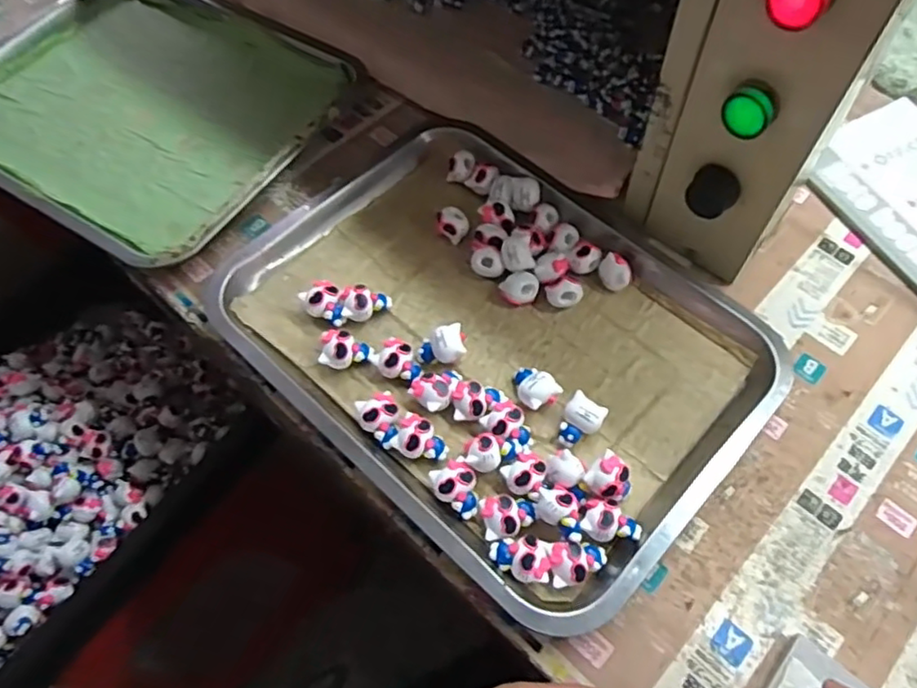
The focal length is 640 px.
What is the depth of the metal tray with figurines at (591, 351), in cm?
44.9
